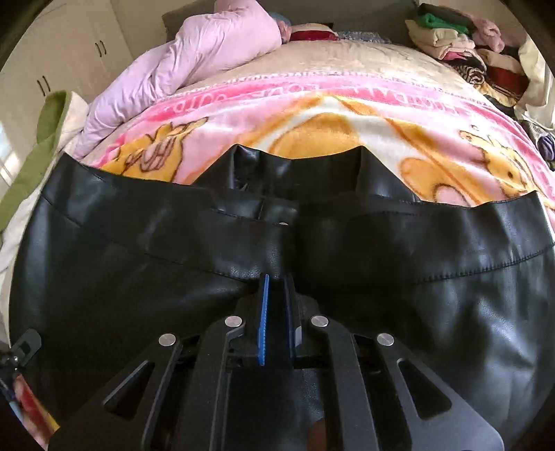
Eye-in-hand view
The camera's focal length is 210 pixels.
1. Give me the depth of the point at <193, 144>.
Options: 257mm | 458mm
257mm
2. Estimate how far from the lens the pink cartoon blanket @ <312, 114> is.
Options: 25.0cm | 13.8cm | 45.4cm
25.0cm
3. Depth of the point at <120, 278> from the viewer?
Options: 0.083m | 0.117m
0.117m
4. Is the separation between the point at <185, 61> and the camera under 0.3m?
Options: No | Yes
No
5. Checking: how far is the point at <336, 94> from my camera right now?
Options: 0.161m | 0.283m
0.283m
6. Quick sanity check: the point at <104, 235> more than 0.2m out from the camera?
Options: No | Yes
No
